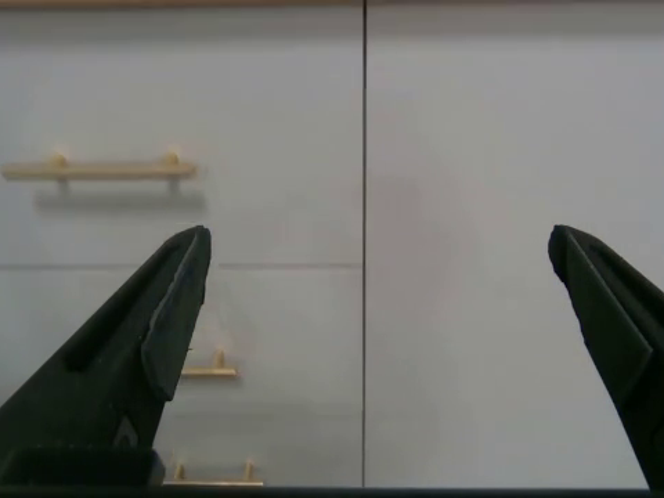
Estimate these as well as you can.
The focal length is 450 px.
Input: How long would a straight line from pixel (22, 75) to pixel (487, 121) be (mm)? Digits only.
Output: 329
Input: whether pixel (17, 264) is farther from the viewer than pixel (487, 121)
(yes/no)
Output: Yes.
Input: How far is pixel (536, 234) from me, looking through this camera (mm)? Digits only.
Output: 389
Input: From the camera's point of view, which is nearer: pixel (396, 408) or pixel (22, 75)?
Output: pixel (22, 75)
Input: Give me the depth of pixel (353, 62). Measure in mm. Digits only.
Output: 301
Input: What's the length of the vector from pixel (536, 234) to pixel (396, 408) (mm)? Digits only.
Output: 278
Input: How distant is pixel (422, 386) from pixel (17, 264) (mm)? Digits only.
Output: 430
